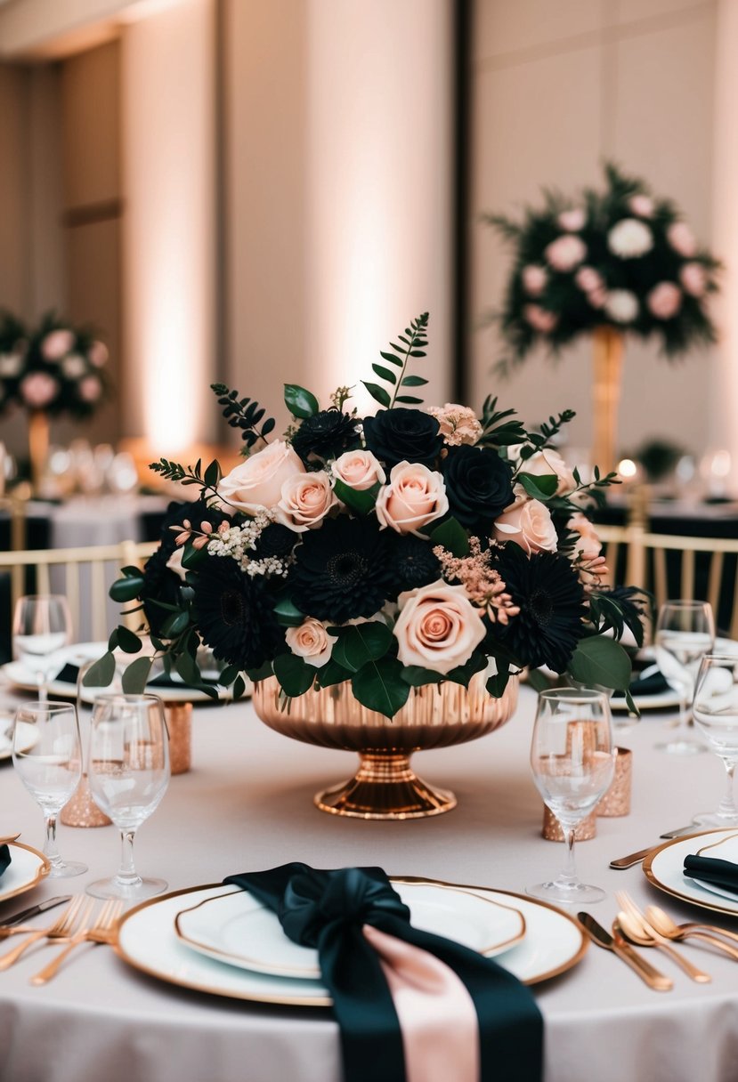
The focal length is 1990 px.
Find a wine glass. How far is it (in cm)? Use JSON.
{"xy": [571, 775], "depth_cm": 155.2}
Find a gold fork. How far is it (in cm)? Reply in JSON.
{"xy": [82, 936], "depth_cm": 148.6}
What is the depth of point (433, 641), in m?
1.634
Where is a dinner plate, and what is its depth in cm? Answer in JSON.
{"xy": [235, 981], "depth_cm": 139.2}
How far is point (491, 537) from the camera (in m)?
1.716
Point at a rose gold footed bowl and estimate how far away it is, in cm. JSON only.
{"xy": [385, 740], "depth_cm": 176.2}
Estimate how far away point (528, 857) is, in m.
1.700
